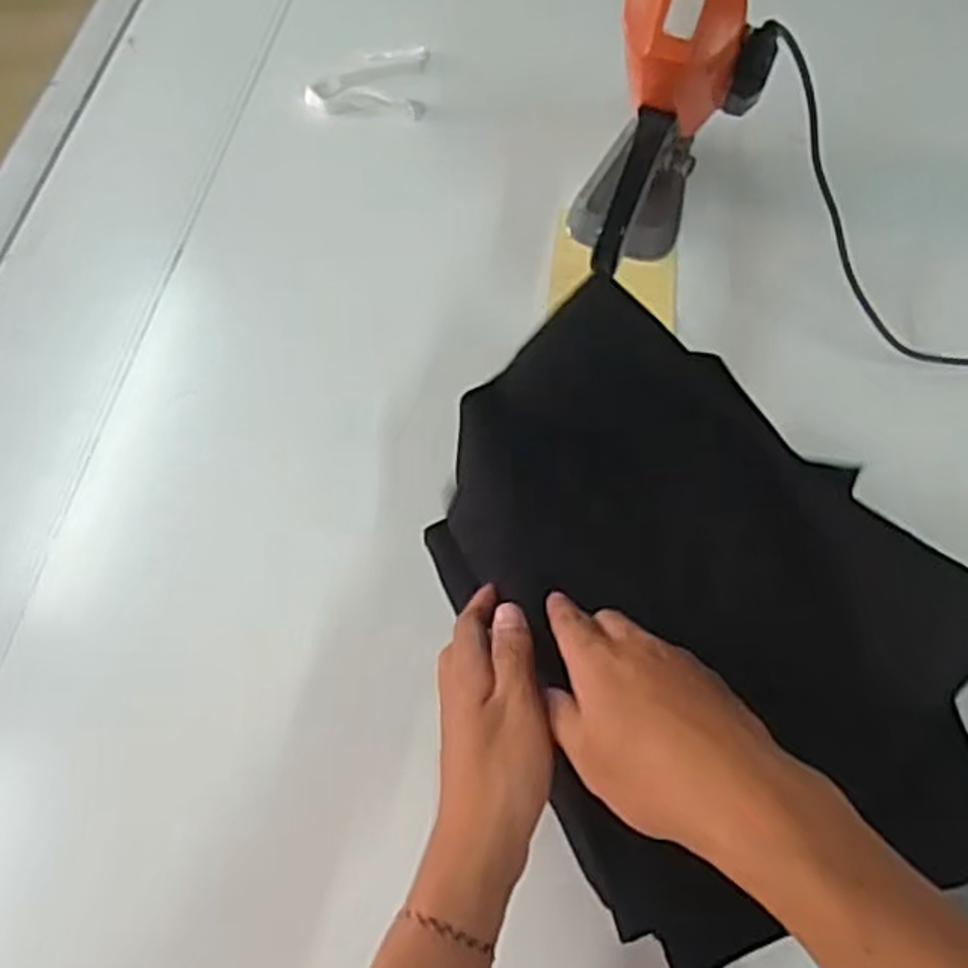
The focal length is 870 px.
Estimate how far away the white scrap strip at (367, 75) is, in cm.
87.6
